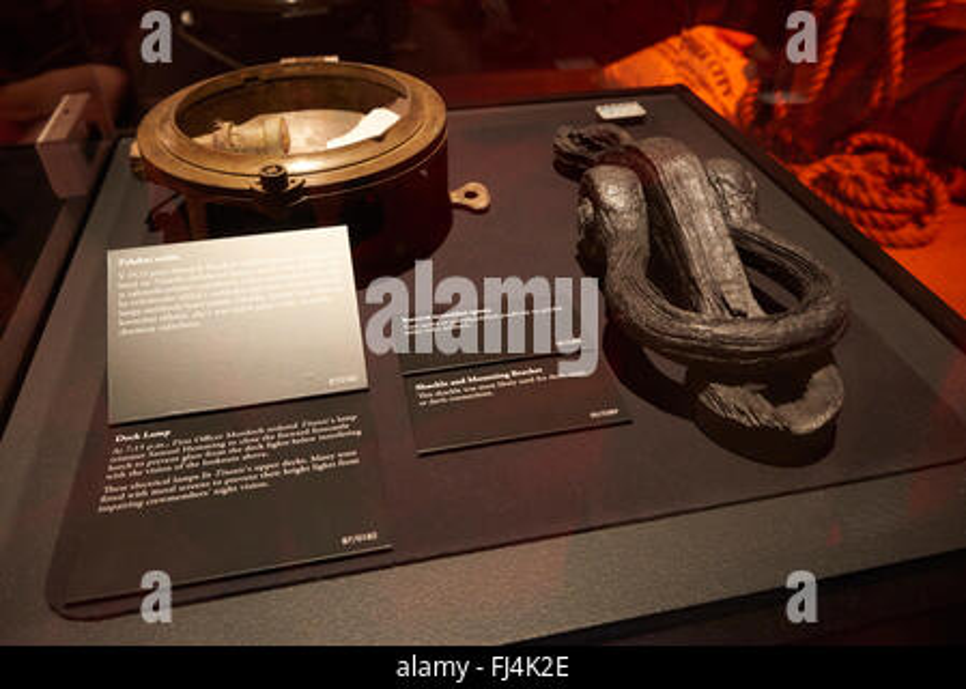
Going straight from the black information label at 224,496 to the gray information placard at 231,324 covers 132mm.
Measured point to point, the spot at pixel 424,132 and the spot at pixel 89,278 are 334mm apart.
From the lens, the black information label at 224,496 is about 674mm away.
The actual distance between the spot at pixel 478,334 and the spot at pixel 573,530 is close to 197mm.
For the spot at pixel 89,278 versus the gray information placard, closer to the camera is the gray information placard.
